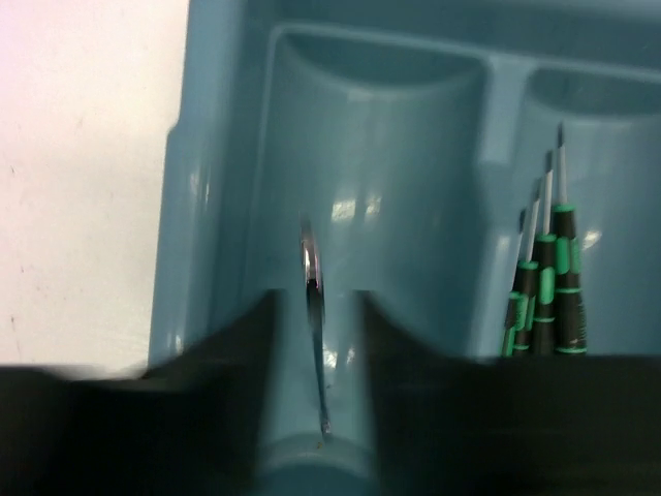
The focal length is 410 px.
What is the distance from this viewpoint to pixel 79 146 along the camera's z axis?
0.24 meters

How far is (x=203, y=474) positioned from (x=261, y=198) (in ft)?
0.51

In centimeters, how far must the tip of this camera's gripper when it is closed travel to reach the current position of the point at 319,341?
10.4

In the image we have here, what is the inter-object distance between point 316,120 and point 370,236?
0.243 feet

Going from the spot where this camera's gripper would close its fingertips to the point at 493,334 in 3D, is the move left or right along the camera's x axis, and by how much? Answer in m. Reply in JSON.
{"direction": "right", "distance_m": 0.077}

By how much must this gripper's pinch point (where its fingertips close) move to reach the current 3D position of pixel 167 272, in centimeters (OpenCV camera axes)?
(-6.0, -0.9, 1.1)

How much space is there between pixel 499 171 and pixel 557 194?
0.241 ft

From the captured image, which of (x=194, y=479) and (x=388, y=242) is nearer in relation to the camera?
(x=194, y=479)

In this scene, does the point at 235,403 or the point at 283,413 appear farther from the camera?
the point at 283,413

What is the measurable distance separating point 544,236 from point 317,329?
14.8cm

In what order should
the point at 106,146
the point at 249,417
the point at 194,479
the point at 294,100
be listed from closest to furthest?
the point at 194,479 < the point at 249,417 < the point at 294,100 < the point at 106,146

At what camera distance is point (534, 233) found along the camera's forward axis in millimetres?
242

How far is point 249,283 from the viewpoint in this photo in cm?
20.7

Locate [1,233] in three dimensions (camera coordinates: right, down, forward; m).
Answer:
(-0.201, -0.012, 0.242)

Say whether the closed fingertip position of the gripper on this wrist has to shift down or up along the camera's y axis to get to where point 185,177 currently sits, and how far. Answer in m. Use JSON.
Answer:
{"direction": "up", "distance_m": 0.046}

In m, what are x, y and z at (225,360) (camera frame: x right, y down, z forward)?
(-0.022, 0.022, 0.082)

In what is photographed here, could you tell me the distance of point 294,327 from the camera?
246 millimetres

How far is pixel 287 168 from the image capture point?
0.22 metres

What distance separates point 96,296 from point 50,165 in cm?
8.2

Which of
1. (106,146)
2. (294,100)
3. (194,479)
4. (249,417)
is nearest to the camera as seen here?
(194,479)

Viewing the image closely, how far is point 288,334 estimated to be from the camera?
9.69 inches

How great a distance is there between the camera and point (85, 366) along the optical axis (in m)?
0.25

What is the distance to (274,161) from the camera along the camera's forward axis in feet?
0.69

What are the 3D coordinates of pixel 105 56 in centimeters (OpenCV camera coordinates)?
(-13.3, -11.5, 23.2)

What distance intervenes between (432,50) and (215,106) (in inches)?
4.28

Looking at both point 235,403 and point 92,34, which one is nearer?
point 235,403

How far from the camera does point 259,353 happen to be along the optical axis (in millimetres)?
92
